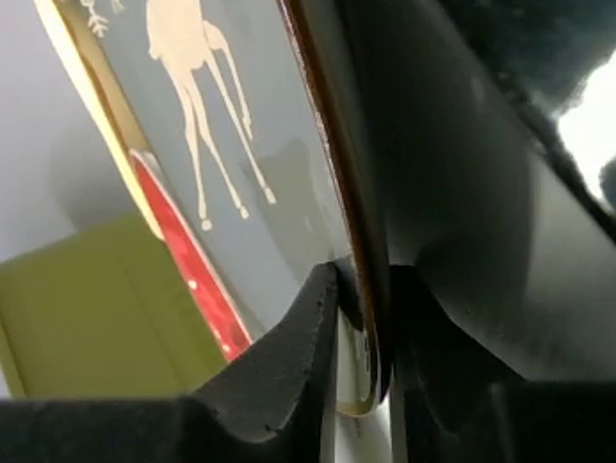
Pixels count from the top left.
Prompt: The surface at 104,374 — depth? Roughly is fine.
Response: 54 centimetres.

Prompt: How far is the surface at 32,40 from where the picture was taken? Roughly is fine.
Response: 56 centimetres.

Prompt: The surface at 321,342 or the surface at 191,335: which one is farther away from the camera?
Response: The surface at 191,335.

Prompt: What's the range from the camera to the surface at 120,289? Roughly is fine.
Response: 60 centimetres.

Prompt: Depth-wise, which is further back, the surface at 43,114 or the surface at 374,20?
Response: The surface at 43,114.

